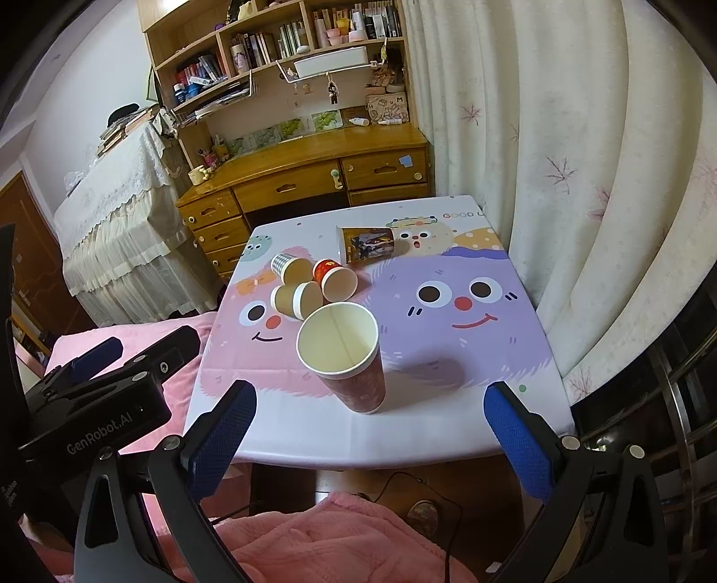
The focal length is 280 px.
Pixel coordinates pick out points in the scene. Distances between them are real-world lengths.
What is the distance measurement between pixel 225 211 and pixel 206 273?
1.640 ft

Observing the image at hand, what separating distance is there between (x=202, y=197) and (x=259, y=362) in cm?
106.3

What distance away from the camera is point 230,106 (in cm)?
118.7

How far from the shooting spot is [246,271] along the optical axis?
65.3 centimetres

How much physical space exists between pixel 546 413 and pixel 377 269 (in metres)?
0.418

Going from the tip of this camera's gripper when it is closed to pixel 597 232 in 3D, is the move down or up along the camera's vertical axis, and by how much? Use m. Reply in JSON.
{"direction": "up", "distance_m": 0.130}

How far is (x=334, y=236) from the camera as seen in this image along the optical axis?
0.680m

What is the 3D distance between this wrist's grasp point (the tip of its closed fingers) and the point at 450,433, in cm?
26.9

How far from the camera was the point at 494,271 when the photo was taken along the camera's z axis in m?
0.511

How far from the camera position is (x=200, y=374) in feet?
1.529

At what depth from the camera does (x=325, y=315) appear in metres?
0.273

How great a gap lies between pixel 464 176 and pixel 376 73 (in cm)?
97.5

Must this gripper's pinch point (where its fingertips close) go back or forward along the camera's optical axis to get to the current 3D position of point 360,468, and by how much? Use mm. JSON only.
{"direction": "forward", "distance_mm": 199}

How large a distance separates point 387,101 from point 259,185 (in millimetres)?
811

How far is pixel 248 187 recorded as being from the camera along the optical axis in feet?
3.539

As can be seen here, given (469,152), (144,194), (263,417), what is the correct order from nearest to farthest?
(263,417) < (469,152) < (144,194)

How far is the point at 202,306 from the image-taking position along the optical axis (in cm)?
144.8

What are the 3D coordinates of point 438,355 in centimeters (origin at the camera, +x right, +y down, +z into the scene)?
(10.8, 7.7, 41.6)

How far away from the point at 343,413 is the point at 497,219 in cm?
52.5

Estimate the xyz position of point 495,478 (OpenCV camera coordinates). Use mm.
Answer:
(466, 633, 793)

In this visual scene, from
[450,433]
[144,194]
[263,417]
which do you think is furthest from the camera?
[144,194]

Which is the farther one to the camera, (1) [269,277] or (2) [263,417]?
(1) [269,277]

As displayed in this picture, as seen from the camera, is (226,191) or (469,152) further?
(226,191)

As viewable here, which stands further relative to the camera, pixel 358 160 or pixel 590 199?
pixel 358 160

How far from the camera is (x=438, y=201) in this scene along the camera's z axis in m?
0.719

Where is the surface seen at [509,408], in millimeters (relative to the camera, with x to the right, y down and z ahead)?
(49, 36, 83)

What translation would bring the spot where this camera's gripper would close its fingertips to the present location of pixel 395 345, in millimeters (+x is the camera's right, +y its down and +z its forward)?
(42, 27, 314)
